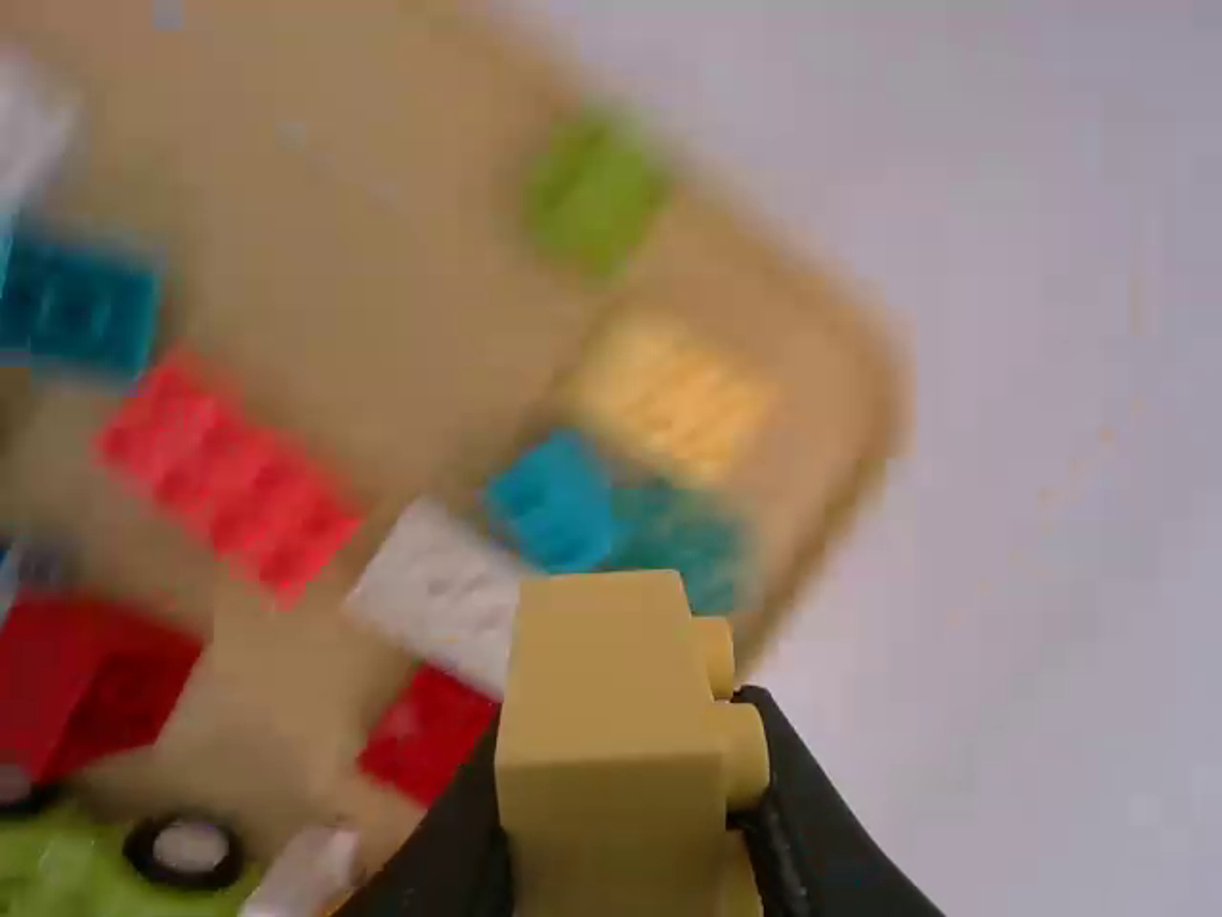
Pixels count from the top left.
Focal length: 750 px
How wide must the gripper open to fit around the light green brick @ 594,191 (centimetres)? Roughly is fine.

About 4 cm.

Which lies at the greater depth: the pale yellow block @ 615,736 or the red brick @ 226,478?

The red brick.

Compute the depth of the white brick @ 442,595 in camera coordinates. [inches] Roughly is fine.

About 7 in.

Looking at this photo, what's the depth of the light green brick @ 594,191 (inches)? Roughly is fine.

About 7 in.

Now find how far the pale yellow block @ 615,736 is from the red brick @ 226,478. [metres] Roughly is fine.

About 0.15 m.

